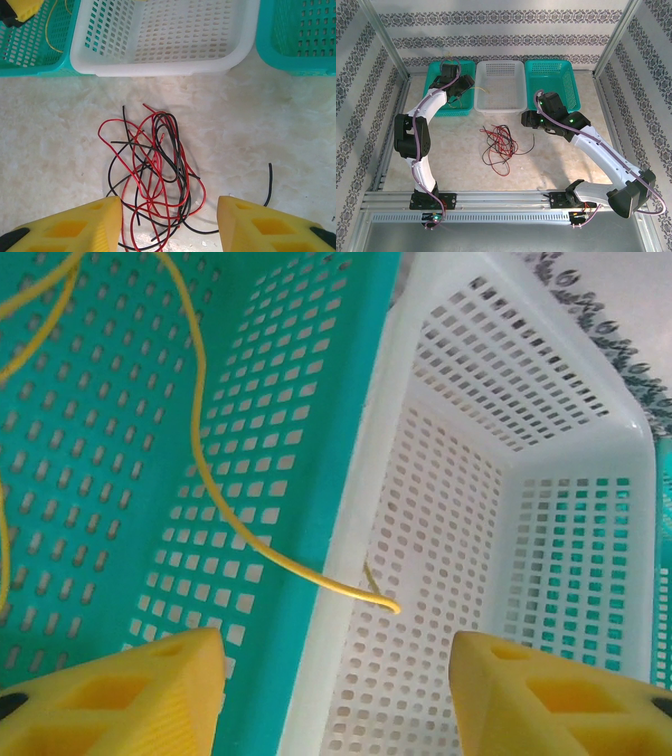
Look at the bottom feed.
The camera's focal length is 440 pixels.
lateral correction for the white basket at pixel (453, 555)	right
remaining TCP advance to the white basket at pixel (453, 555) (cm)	21.0
